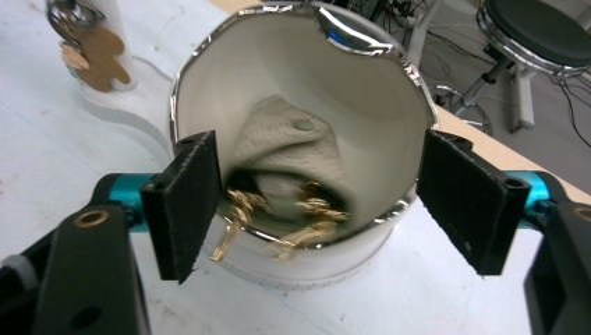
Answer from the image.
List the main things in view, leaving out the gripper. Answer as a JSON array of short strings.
["pale round container with a shiny rim", "beige item with a snap button and gold-coloured clips", "brown charm with metal rings", "white table", "stool with a dark seat", "cables"]
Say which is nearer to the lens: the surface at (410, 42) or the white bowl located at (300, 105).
The white bowl located at (300, 105) is in front.
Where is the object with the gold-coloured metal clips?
It is inside the round, pale container with the shiny rim.
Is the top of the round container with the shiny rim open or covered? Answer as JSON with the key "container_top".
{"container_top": "open"}
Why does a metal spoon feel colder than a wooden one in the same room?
Metal conducts heat away from your hand faster than wood does, so it feels colder even at the same temperature.
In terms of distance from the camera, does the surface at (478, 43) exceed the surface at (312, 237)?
Yes
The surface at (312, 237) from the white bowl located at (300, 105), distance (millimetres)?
~98 mm
